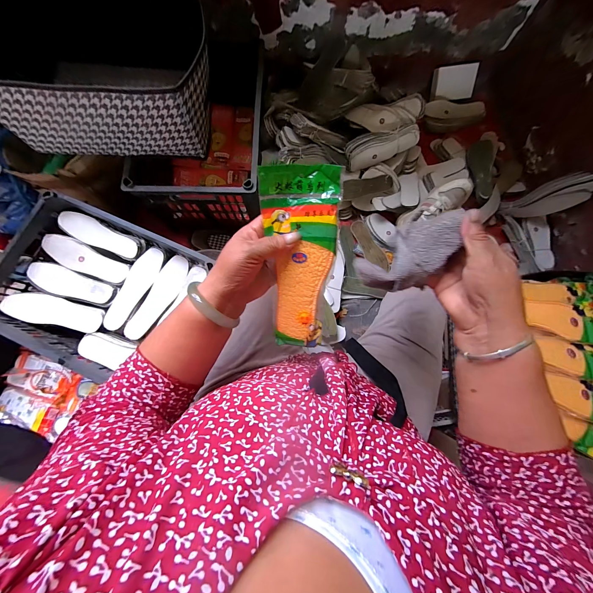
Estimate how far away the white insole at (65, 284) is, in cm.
62.8
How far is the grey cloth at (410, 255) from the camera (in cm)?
29.1
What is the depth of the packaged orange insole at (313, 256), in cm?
29.8
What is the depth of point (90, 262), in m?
0.62
